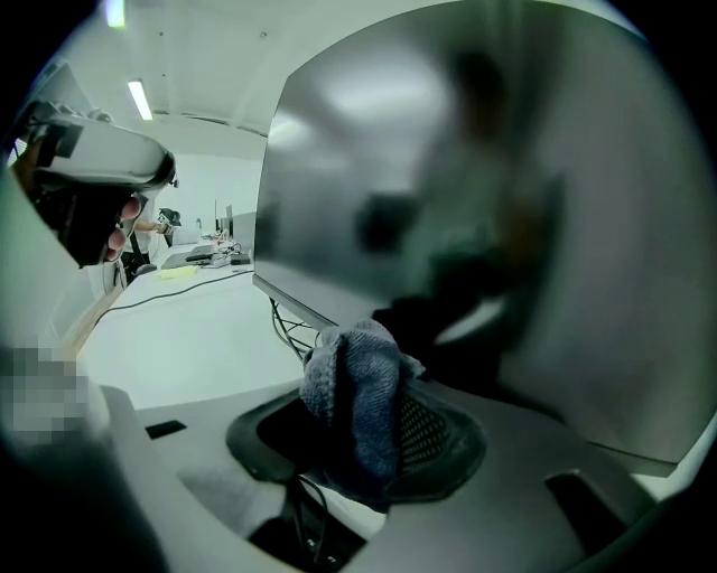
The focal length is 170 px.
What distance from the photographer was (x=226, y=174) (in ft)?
9.38

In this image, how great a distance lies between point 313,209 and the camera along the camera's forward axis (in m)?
0.14

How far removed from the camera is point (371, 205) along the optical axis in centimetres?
10.7

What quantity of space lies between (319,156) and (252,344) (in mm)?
305

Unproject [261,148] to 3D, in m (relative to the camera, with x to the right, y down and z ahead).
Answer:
(-2.485, -3.708, 3.180)

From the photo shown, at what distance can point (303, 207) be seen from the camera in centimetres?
14.9

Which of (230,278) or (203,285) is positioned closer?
(203,285)

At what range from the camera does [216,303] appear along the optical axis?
1.231 feet

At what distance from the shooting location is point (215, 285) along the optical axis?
18.64 inches

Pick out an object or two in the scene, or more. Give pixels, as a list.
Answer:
- bunched blue-grey cloth [356, 397]

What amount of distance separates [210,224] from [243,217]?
3.62 meters

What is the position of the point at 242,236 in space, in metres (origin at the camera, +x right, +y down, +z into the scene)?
(-0.794, -0.384, 0.992)

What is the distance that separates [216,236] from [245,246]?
3.963 feet

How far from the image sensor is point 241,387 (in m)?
0.19

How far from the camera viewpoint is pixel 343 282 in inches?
5.26

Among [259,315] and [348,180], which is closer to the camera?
[348,180]

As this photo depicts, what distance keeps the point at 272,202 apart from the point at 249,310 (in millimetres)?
295

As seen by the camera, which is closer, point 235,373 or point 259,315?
point 235,373
